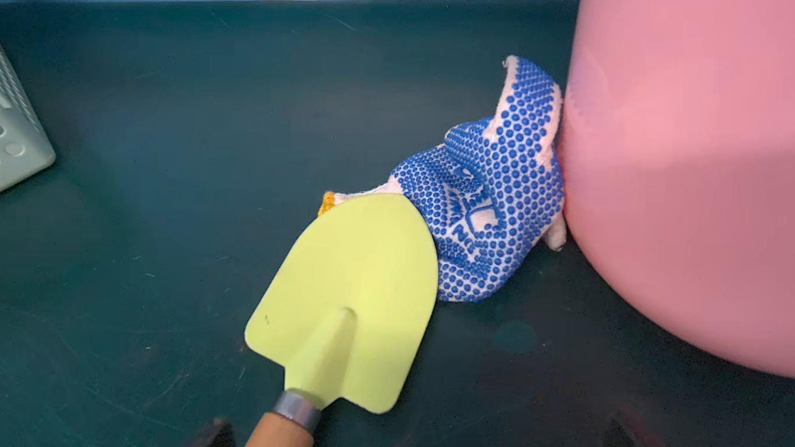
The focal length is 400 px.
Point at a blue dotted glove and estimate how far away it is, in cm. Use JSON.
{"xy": [481, 187], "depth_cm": 19.9}
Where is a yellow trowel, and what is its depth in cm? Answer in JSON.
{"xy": [340, 316], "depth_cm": 18.1}
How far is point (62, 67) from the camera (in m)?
0.371
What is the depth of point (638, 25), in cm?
11.7
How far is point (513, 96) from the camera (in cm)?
18.1
